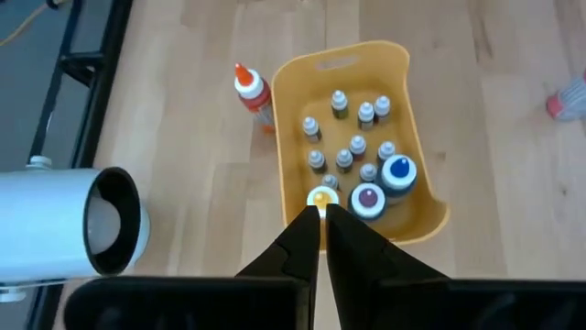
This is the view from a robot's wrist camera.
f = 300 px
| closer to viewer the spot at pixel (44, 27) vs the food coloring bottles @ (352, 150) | food coloring bottles @ (352, 150) |
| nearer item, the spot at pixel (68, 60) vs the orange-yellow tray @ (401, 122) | orange-yellow tray @ (401, 122) |
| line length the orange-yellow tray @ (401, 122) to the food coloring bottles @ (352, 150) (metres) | 0.065 |
